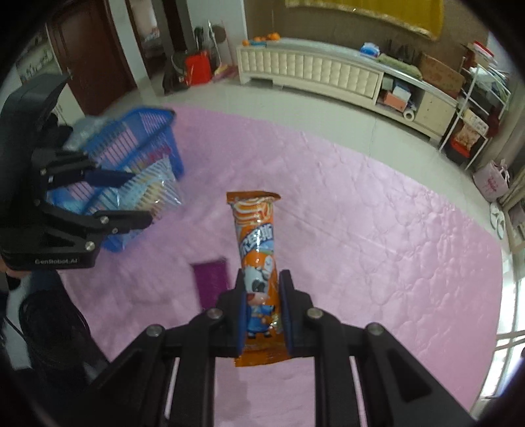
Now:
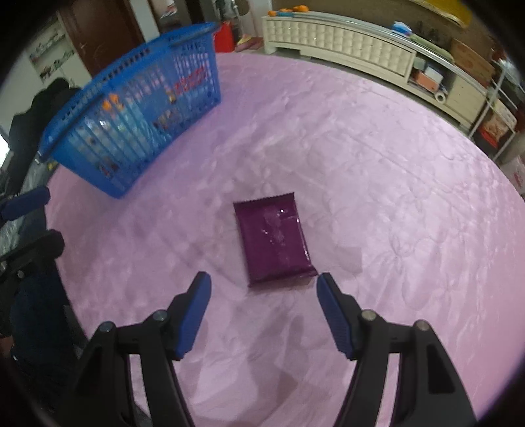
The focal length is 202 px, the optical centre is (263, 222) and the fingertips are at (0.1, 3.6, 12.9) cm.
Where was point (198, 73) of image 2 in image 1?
[160, 154]
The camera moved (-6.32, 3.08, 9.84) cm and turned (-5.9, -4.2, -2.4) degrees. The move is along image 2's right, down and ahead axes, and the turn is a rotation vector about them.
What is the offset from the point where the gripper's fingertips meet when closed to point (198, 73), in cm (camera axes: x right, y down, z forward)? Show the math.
Same point in image 1: (160, 154)
Lens distortion: too large to triangulate
Estimated depth ≈ 18.2 cm
Right of the camera ≈ -7.8 cm
Down from the camera ≈ -17.9 cm
From the fingertips = (right, down, depth) - fingertips = (-7.8, -17.9, 18.2) - (0.1, 3.6, 12.9) = (-7.9, -21.5, 5.3) cm
Between the fingers? no
